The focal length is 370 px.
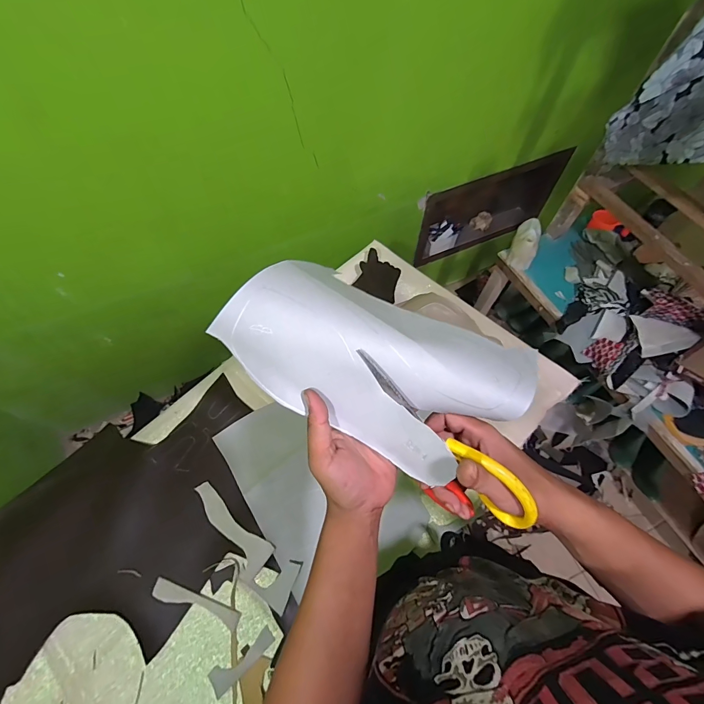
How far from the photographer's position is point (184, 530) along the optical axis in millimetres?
696

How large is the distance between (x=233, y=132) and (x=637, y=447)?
140.5 centimetres

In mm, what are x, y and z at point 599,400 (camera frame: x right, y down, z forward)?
(689, 136, 1038)

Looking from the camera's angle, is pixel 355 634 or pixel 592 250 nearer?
pixel 355 634

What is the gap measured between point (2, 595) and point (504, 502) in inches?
33.43

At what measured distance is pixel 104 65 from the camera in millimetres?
701

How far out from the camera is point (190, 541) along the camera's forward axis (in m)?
0.688

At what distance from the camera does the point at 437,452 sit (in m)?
0.331

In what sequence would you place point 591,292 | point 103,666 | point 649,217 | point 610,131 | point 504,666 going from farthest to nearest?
point 649,217 → point 591,292 → point 610,131 → point 103,666 → point 504,666

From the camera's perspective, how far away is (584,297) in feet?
3.306

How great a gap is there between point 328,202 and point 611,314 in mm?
821

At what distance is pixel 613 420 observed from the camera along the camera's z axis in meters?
0.997

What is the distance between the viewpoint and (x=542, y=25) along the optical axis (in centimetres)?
90.0

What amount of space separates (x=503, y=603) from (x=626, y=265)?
1.069 metres

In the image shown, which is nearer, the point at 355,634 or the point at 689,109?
the point at 355,634

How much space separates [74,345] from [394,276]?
0.975m

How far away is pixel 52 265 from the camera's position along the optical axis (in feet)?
2.911

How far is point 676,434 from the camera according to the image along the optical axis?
0.884 m

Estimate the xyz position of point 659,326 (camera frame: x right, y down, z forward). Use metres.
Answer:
(0.768, -0.063, 0.929)

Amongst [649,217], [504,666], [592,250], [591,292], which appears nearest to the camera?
[504,666]

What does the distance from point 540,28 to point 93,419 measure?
6.141 feet

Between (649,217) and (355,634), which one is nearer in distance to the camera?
(355,634)

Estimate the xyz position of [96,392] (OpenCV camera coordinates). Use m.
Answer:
(-0.920, 0.148, 1.346)
